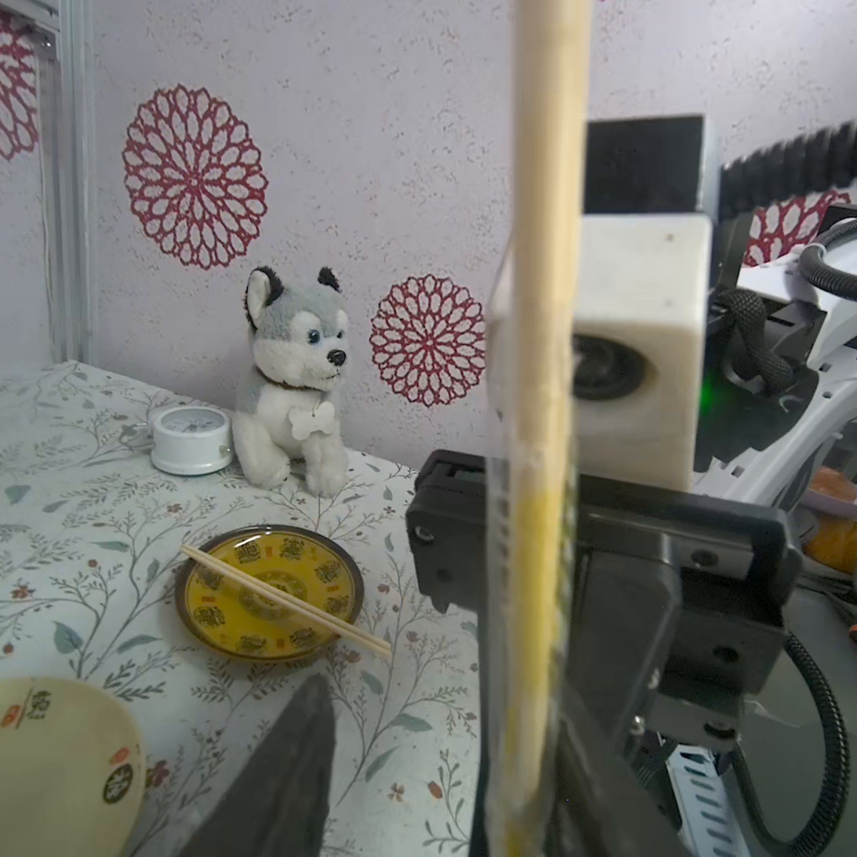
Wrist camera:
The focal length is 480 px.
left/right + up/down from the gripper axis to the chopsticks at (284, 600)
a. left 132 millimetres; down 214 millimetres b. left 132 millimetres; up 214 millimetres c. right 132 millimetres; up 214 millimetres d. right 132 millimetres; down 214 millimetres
a
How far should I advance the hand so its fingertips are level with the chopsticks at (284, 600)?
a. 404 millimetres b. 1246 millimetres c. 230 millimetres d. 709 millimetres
c
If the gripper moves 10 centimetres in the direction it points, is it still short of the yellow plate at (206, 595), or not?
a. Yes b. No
a
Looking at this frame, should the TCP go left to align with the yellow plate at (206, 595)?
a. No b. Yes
b
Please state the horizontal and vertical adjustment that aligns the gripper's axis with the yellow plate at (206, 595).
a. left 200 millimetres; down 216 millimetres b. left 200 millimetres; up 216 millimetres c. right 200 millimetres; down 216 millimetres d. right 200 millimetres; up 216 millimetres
a
